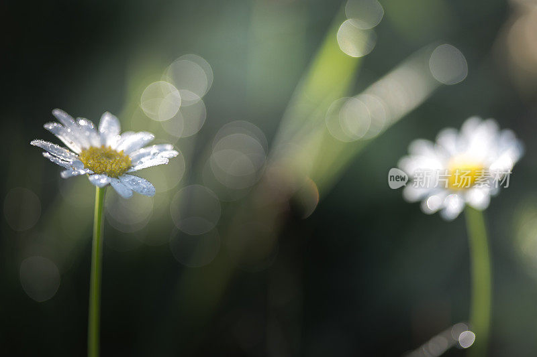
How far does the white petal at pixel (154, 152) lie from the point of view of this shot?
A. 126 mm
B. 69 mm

A.

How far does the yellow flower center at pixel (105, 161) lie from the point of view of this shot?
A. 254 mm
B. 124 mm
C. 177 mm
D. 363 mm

B.

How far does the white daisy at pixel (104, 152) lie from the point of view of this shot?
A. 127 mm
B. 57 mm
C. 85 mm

A.

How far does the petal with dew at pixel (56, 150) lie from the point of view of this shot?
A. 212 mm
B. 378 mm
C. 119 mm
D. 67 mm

C.

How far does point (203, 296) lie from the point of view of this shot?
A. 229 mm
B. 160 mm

B.

